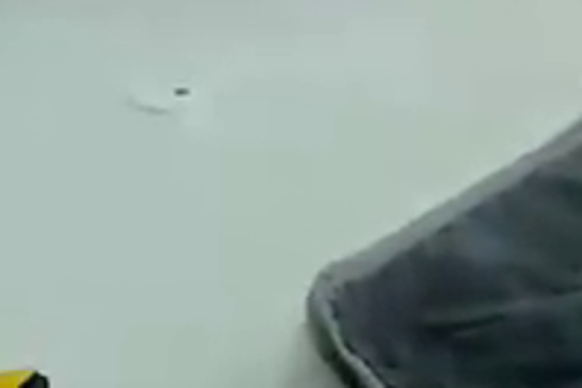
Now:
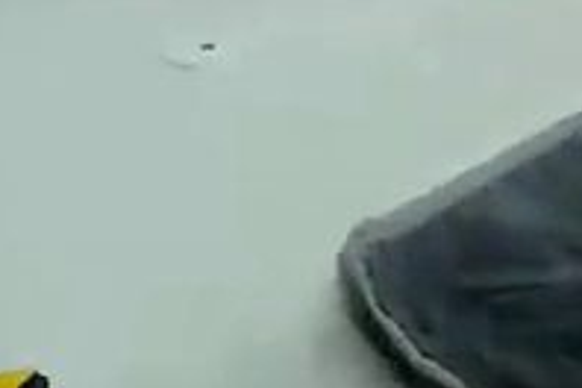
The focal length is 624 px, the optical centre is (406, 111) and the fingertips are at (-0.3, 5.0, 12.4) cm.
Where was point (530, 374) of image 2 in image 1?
out of view
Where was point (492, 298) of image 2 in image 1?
[455, 333]
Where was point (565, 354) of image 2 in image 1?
[524, 383]
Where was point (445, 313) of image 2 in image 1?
[410, 348]
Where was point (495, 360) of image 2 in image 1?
out of view
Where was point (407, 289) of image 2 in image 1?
[372, 328]
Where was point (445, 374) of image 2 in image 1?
out of view
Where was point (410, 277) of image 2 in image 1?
[375, 316]
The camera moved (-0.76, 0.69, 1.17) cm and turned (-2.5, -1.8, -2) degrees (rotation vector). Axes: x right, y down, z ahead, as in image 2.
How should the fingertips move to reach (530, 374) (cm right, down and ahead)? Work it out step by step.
Same point in image 1: out of view, so can't triangulate
Estimated depth ≈ 16.7 cm
Right of the camera ≈ 3.6 cm
Down from the camera ≈ 7.6 cm
Offset = (right, down, depth) − fingertips = (3.6, 7.6, 16.7) − (-0.3, 5.0, 12.4) = (3.9, 2.6, 4.3) cm
Would closing now pinch that exact spot? no
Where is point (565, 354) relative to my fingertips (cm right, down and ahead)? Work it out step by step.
Same point in image 1: (524, 383)
Lens distortion: too large to triangulate
Estimated depth ≈ 17.6 cm
Right of the camera ≈ 4.9 cm
Down from the camera ≈ 7.4 cm
Offset = (right, down, depth) − fingertips = (4.9, 7.4, 17.6) − (-0.3, 5.0, 12.4) = (5.2, 2.4, 5.2) cm
Would closing now pinch that exact spot? no
